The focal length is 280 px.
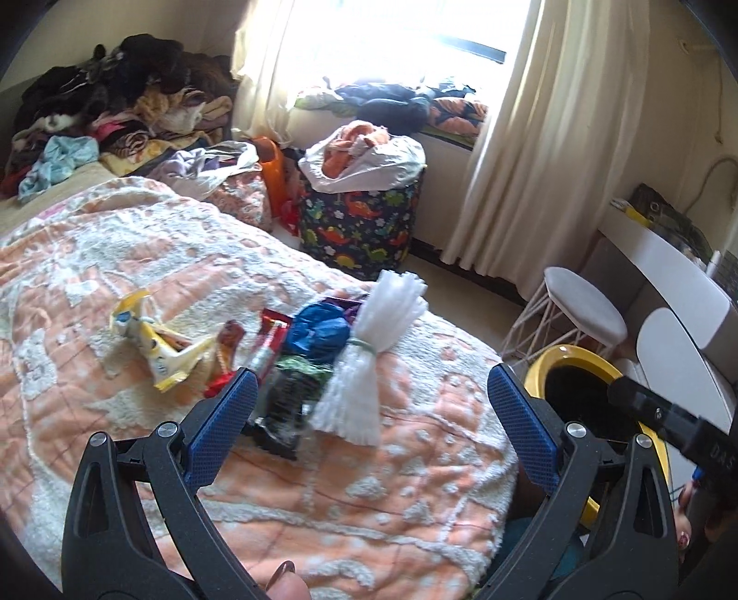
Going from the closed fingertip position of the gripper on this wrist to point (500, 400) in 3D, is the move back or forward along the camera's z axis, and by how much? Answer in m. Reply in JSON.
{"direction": "back", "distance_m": 0.037}

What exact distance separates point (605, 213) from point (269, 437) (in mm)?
1449

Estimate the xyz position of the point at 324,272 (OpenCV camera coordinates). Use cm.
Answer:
(-5.3, -2.6, 34.0)

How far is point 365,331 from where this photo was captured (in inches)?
8.44

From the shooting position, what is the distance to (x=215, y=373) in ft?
0.576

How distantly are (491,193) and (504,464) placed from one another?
1.126m

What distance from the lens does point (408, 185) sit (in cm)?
102.6

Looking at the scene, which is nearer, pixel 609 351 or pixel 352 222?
pixel 609 351

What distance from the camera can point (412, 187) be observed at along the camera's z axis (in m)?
1.053

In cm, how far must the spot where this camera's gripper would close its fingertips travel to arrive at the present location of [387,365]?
12.3

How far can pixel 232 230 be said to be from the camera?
1.172ft

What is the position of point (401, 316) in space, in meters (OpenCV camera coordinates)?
(0.026, 0.018, 0.222)

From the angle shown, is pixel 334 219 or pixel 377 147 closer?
pixel 377 147

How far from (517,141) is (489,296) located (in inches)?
30.86

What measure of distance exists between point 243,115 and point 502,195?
1.437 metres

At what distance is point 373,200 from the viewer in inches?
39.50

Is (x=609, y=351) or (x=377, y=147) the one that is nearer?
(x=609, y=351)

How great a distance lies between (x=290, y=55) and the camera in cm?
107.0

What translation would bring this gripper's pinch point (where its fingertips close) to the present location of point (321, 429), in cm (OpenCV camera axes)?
(-2.8, 4.7, 2.6)

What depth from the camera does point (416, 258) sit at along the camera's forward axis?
4.874 ft

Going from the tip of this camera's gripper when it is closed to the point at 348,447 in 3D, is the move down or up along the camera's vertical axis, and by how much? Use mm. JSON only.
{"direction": "down", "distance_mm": 72}

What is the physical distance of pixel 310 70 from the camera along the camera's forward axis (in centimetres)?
143.5

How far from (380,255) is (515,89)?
93.1 cm

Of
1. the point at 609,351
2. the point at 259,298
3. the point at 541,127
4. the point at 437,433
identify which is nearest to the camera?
the point at 437,433

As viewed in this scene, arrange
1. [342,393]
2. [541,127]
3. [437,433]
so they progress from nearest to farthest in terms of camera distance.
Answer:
[342,393]
[437,433]
[541,127]

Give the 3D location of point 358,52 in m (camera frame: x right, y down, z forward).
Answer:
(-0.064, -1.593, 1.374)

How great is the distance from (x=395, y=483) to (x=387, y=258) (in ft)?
3.538
